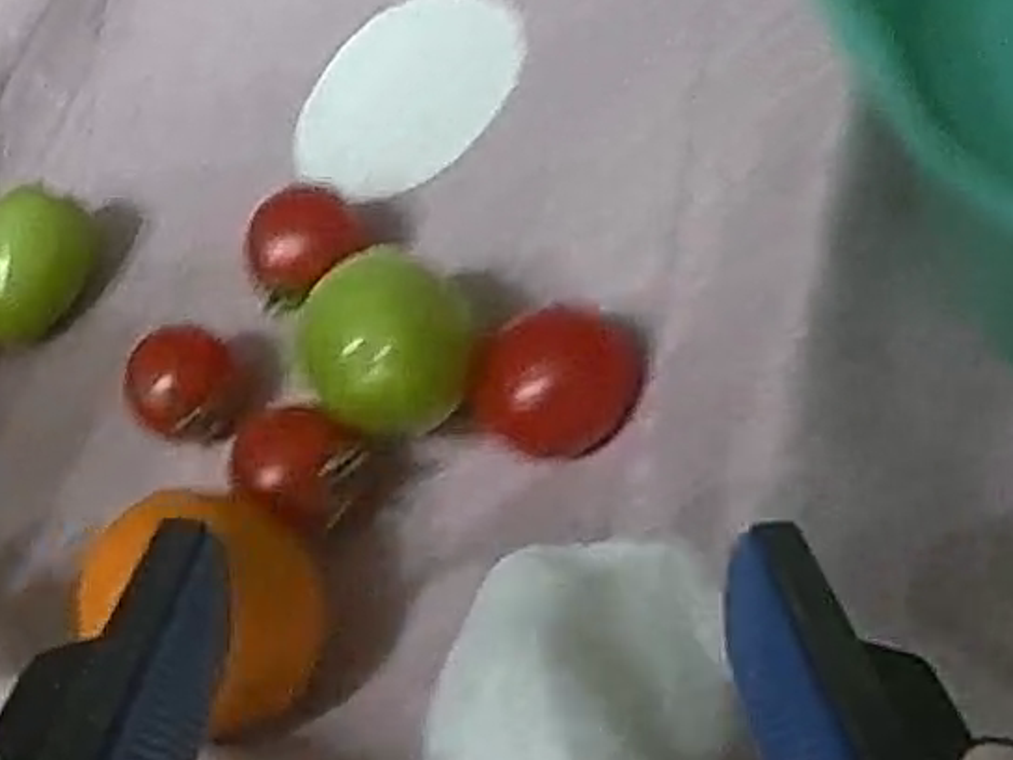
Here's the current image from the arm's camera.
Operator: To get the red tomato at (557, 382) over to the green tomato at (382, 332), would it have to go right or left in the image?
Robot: Left.
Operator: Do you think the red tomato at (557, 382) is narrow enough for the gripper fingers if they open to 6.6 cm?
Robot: Yes.
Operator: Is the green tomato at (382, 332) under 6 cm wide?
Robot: Yes.
